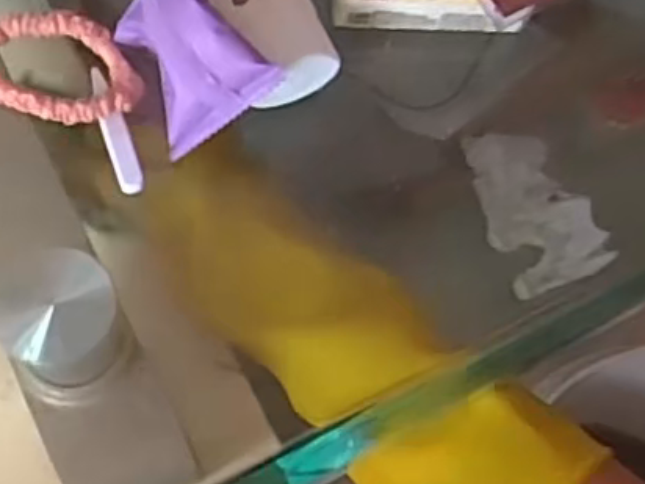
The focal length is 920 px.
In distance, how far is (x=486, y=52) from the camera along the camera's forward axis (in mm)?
643

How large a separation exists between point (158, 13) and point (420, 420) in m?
0.184

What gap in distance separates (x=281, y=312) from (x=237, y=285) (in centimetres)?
2.3

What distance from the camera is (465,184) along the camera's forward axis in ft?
2.175

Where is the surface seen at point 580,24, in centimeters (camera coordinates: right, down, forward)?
(17.6, -15.0, 64.7)

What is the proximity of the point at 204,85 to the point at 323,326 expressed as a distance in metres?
0.148

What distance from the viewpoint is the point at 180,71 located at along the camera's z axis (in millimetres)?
315

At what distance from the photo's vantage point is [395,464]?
376 millimetres

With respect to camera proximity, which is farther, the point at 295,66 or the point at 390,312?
the point at 390,312

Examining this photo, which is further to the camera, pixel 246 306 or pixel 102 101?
pixel 246 306

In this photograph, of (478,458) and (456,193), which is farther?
(456,193)

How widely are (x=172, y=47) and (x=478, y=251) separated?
406mm

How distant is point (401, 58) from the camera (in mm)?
640

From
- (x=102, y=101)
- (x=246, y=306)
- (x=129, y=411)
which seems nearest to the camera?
(x=102, y=101)

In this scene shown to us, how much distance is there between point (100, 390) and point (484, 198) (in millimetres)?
395

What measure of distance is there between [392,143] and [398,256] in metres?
0.085

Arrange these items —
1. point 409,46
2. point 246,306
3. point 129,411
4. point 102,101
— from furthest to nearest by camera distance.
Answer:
point 409,46 → point 246,306 → point 129,411 → point 102,101

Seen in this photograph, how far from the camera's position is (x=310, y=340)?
42.0cm

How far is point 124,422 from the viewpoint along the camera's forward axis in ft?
1.164

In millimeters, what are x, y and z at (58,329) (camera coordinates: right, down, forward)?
(-92, 31, 316)

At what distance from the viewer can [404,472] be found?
375 mm

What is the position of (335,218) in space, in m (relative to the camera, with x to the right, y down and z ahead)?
(0.009, -0.018, 0.682)

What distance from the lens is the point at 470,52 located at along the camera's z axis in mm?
638
